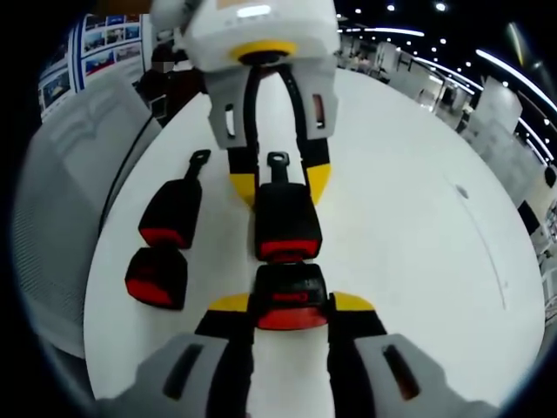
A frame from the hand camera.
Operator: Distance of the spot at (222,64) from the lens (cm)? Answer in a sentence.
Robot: Along the camera's viewing axis, the spot at (222,64) is 7.8 centimeters out.
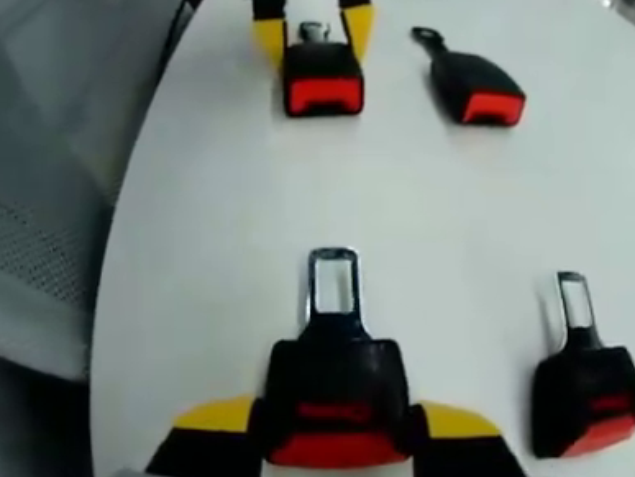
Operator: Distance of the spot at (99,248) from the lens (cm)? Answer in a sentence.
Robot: Along the camera's viewing axis, the spot at (99,248) is 19.0 centimeters out.
